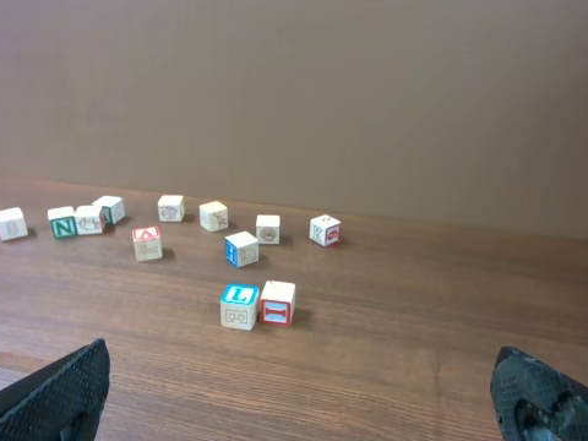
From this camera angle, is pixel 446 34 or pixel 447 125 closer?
pixel 446 34

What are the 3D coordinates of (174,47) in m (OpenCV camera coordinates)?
(-0.171, -0.249, 0.571)

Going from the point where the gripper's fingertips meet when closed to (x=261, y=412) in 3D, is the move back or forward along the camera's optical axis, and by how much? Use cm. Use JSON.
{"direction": "forward", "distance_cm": 20.4}

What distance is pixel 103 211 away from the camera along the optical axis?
0.551 meters

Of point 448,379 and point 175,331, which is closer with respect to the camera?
point 448,379

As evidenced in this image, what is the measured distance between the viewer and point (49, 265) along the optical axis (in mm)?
466

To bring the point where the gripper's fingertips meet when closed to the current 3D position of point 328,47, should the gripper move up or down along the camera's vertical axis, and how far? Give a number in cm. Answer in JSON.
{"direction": "up", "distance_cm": 26.9}

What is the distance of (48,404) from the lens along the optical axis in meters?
0.074

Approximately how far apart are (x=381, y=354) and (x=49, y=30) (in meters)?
0.646

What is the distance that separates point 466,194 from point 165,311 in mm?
447

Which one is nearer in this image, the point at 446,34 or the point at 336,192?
the point at 446,34

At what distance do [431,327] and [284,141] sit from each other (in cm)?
34.4

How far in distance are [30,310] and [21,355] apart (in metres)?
0.065

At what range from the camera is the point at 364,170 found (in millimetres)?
599

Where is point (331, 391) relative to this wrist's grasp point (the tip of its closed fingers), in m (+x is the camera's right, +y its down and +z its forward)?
(0.029, 0.103, 0.223)

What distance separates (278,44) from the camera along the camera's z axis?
544mm

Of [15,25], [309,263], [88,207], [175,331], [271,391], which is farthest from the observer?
[15,25]

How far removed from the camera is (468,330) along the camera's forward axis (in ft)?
1.280

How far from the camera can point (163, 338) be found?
0.364 meters

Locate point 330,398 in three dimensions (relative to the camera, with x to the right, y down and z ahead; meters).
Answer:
(0.029, 0.141, 0.312)

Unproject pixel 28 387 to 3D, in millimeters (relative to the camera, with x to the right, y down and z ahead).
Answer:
(-47, 30, 71)

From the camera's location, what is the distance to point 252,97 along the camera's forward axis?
581 millimetres

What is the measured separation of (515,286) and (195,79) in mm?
512

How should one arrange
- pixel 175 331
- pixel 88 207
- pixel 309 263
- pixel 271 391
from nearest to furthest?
pixel 271 391 < pixel 175 331 < pixel 309 263 < pixel 88 207

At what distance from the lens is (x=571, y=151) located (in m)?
0.533

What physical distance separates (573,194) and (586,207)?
0.097ft

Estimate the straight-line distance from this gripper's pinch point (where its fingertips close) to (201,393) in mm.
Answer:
250
